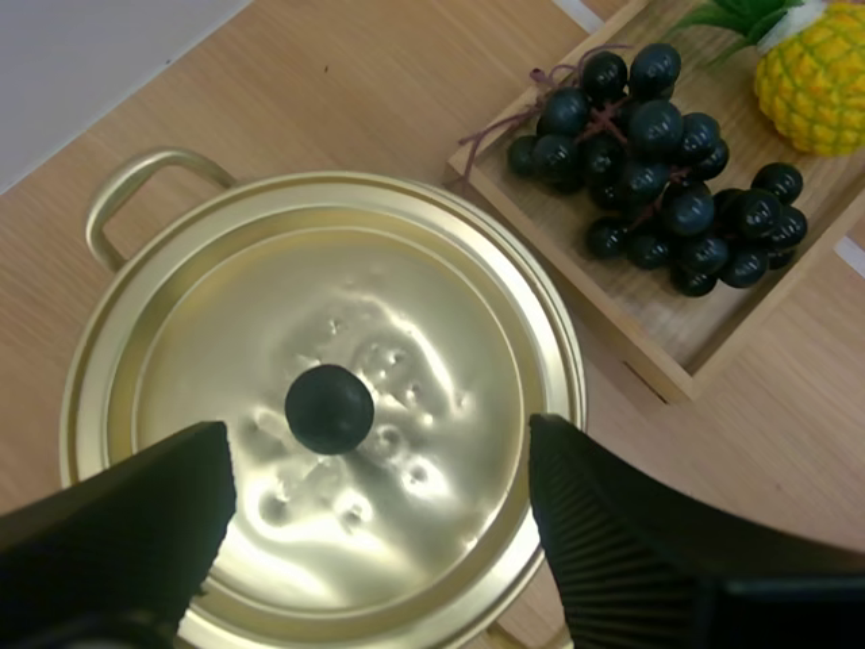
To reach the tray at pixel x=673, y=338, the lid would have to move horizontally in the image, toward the right.
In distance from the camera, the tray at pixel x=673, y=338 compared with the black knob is farther.
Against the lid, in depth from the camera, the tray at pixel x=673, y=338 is farther.
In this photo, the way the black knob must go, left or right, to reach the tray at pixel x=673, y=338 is right.
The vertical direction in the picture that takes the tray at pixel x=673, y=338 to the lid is down.
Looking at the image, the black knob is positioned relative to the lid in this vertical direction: up.
